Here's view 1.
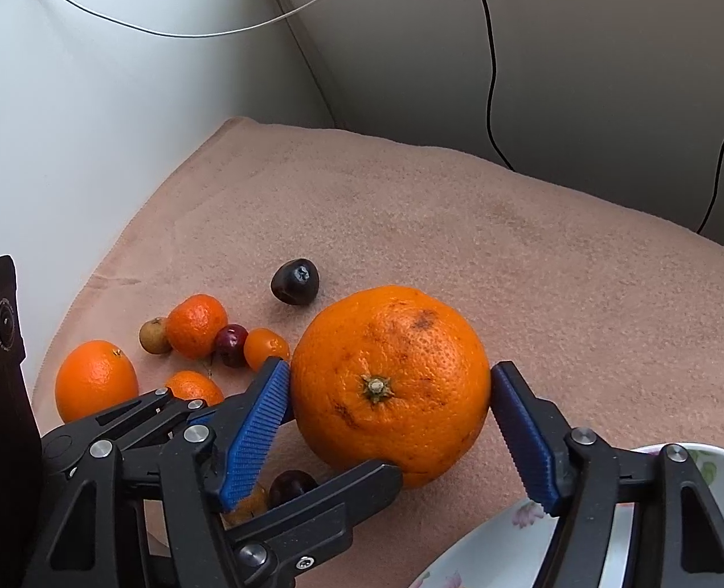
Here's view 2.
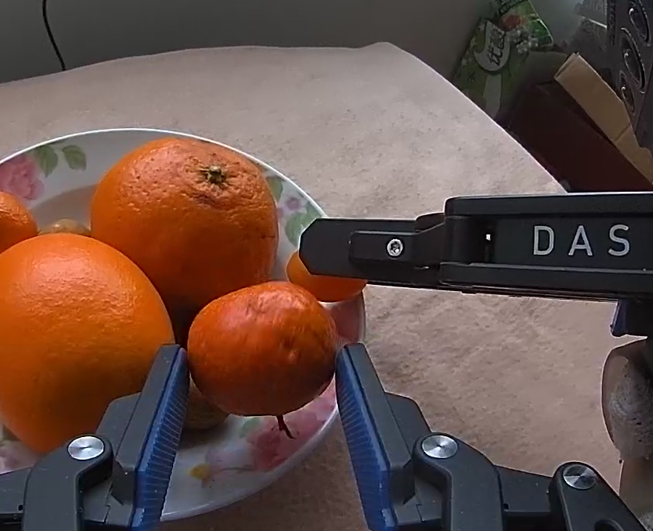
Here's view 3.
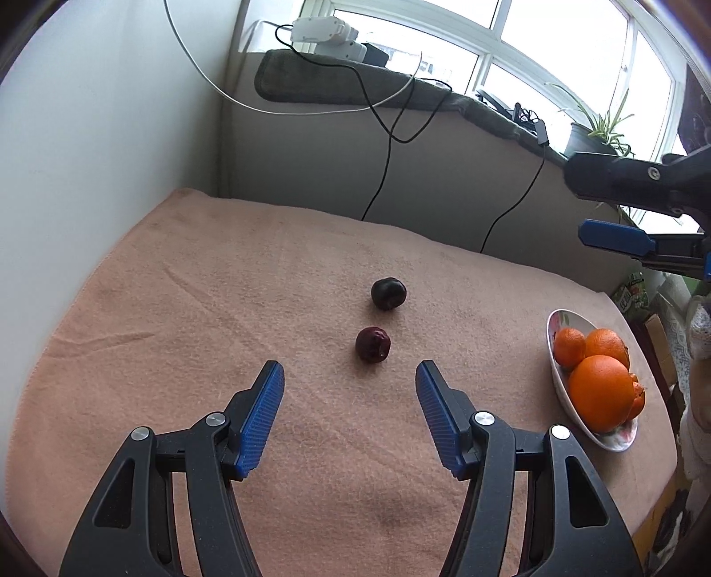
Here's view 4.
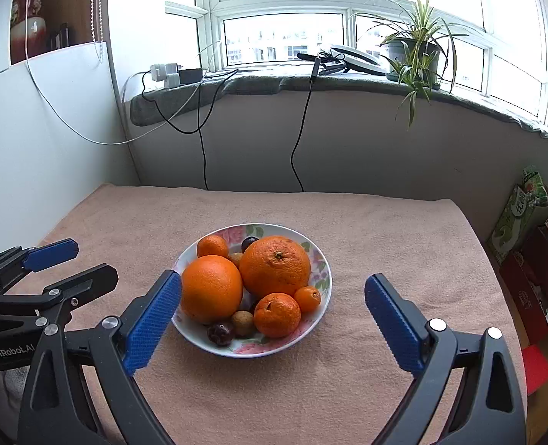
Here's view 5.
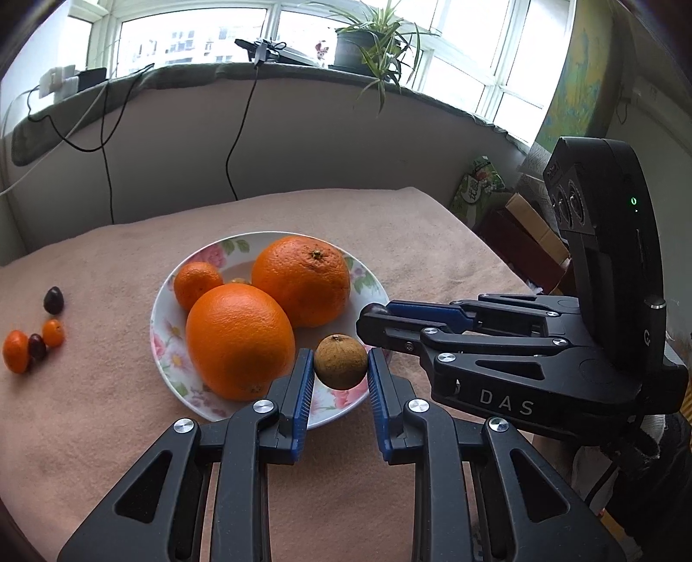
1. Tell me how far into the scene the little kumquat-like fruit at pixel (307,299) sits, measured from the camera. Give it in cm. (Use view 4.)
About 20.5 centimetres.
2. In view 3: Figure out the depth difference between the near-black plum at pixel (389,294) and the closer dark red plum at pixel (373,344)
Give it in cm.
About 3.5 centimetres.
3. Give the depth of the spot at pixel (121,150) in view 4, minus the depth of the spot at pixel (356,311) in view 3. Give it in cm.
35.4 centimetres.
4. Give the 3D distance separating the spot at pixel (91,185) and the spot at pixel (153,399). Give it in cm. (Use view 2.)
About 14.8 centimetres.
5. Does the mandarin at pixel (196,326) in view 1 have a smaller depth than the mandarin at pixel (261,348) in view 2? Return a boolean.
False
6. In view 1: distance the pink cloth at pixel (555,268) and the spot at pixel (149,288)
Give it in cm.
About 30.2 centimetres.
